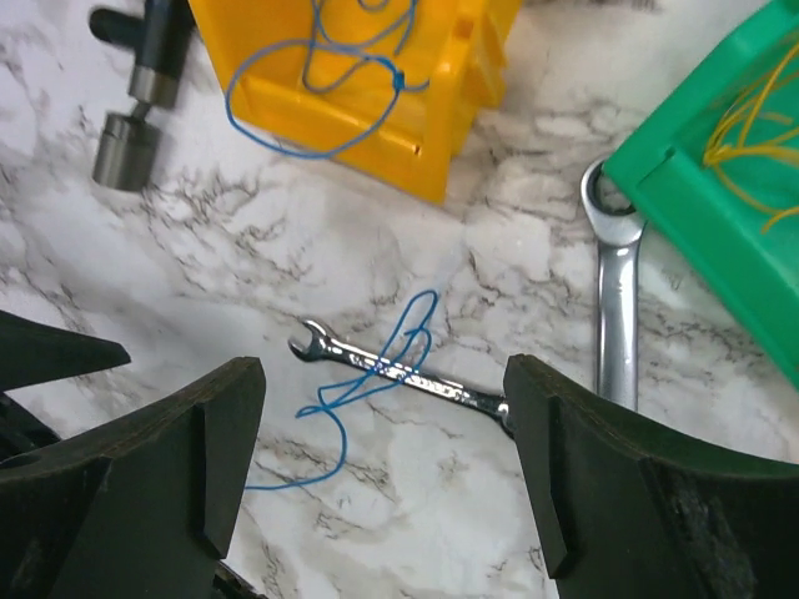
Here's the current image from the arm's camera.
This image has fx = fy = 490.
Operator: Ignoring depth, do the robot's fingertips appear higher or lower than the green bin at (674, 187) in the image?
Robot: lower
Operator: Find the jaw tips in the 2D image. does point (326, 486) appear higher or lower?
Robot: lower
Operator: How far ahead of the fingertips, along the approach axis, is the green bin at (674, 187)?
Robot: 6 centimeters
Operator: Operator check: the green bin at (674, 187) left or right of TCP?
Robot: right
